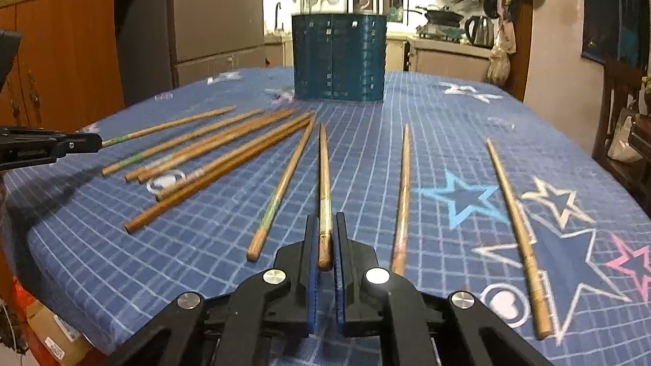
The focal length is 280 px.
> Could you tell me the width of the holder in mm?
about 144 mm
